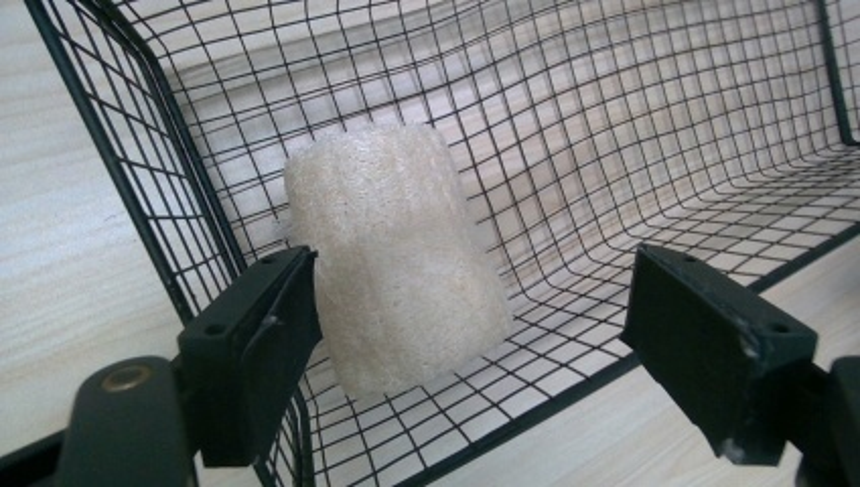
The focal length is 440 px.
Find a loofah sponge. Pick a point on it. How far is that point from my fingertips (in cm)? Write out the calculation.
Where the fingertips would meet: pixel (470, 268), depth ≈ 11.2 cm
Loofah sponge: pixel (392, 260), depth ≈ 13.0 cm
Forward = object depth - fingertip depth = 13.0 - 11.2 = 1.8 cm
Right of the fingertips ≈ -2.1 cm
Down from the fingertips ≈ -0.1 cm
Distance = sqrt(forward^2 + right^2 + down^2) = sqrt(1.8^2 + (-2.1)^2 + (-0.1)^2) = 2.8 cm
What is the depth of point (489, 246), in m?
0.206
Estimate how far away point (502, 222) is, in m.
0.208
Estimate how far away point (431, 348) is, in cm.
12.8
